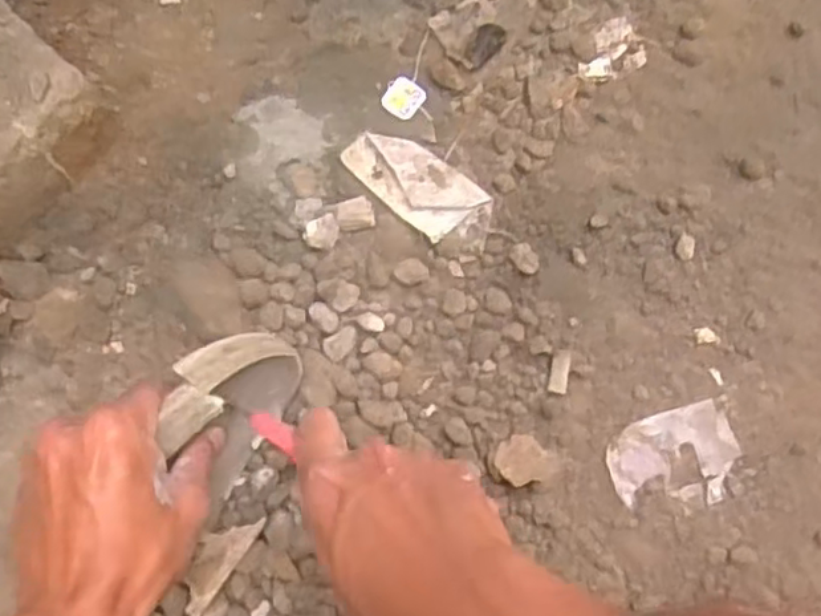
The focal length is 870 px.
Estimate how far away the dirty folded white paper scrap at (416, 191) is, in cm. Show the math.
Edge pixels: (351, 141), (484, 245)
Actual size ~ 10.7 cm
Size in pixels = sqrt((484 - 351)**2 + (245 - 141)**2) = 169 px
Distance = focal length * actual size / size in pixels = 870 * 10.7 / 169 = 55.1 cm
